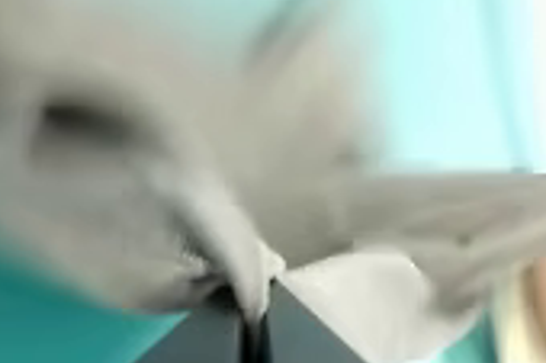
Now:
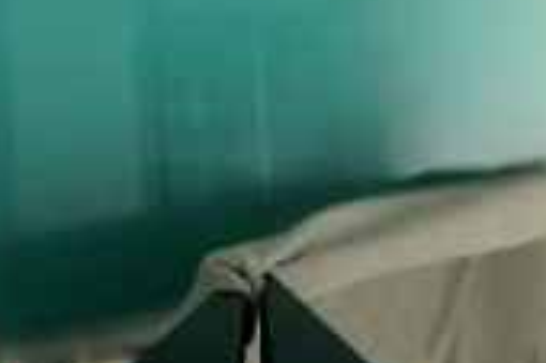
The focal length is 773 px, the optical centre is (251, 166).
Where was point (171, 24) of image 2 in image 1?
out of view
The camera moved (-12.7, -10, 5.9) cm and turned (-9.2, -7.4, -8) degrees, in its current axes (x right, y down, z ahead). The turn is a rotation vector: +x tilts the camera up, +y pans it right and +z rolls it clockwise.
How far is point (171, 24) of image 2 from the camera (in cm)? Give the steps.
Same point in image 1: out of view, so can't triangulate
Estimated depth ≈ 45.9 cm
